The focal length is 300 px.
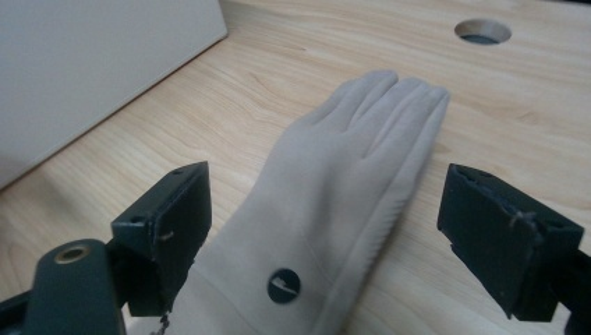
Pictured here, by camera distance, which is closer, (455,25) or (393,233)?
(393,233)

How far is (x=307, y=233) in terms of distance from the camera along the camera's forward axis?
0.510ft

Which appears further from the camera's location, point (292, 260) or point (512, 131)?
point (512, 131)

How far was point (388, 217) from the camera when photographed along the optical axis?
0.161 m

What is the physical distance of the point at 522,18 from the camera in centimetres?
30.2

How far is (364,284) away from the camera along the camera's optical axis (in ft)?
0.533

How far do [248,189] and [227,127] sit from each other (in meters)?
0.067

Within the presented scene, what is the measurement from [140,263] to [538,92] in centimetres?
29.2

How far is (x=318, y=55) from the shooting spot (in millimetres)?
302

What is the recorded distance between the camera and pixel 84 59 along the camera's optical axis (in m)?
0.240

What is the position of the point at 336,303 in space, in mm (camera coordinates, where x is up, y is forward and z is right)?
(-66, 145, 20)

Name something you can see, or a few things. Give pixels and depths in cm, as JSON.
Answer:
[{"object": "box wall", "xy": [89, 63], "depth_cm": 24.5}, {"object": "glove", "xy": [342, 183], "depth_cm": 16.6}]

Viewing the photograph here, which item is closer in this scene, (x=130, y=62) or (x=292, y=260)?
(x=292, y=260)

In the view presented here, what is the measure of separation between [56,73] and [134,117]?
0.207ft

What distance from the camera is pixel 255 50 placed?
32.0cm

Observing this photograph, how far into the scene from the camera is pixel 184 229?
81 mm

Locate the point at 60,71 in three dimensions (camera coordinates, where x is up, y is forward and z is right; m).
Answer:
(0.073, 0.231, -0.180)

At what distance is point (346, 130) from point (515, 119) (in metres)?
0.137
